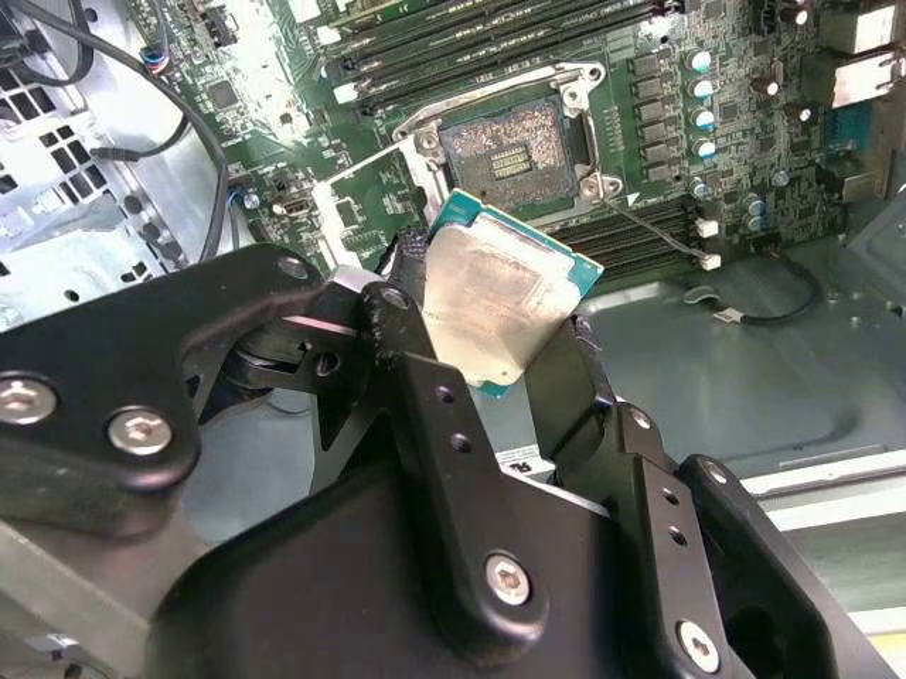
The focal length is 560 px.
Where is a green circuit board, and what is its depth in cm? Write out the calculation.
Position in the image: (269, 67)
Opposite edges: (220, 134), (865, 134)
Size in pixels = 865 - 220 = 645 px
True size ≈ 30.7 cm
Depth = focal length × true size / size in pixels = 560 × 30.7 / 645 = 26.7 cm
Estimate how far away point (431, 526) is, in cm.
6.6
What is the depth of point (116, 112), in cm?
28.2
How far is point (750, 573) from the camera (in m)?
0.094
